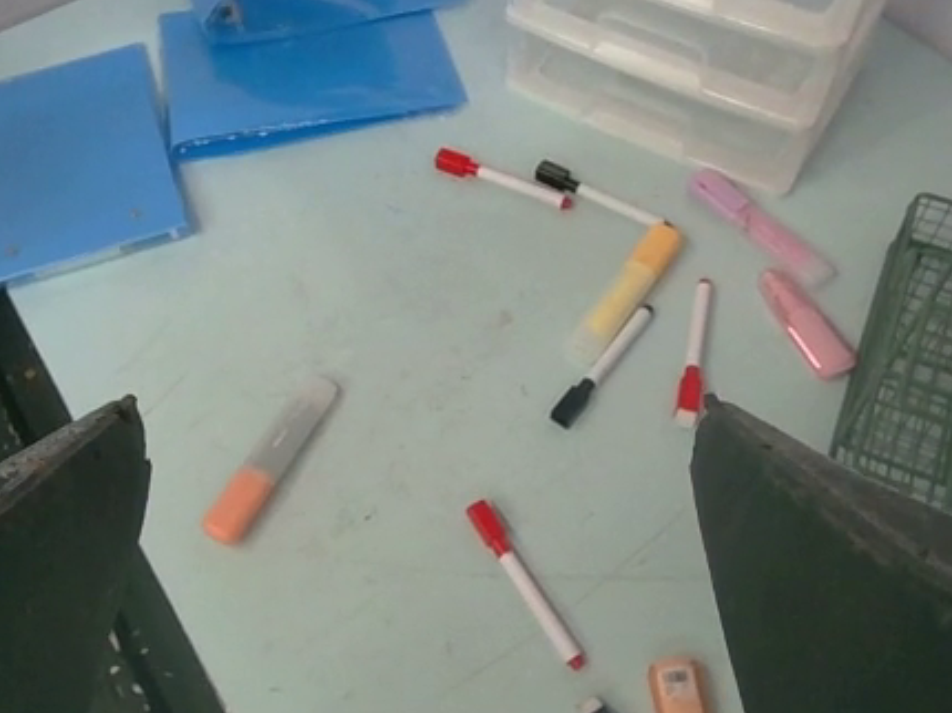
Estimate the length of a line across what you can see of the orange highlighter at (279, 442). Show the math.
True size ≈ 11.9 cm
Endpoints: (215, 540), (322, 379)
Size in pixels = √((322 - 215)² + (540 - 379)²) = 193 px
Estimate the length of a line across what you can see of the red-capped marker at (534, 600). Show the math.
True size ≈ 10.4 cm
Endpoints: (475, 502), (576, 669)
Size in pixels = √((576 - 475)² + (669 - 502)²) = 195 px
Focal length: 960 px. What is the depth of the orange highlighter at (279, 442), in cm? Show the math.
Depth = focal length · true size / size in pixels = 960 · 11.9 / 193 = 59.2 cm
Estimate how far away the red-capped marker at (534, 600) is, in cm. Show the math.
Depth = focal length · true size / size in pixels = 960 · 10.4 / 195 = 51.2 cm
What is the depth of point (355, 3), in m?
0.809
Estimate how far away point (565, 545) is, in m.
0.542
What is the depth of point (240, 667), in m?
0.512
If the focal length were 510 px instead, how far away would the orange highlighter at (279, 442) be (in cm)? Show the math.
Depth = focal length · true size / size in pixels = 510 · 11.9 / 193 = 31.4 cm
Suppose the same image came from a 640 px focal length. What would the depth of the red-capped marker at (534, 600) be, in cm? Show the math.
Depth = focal length · true size / size in pixels = 640 · 10.4 / 195 = 34.1 cm
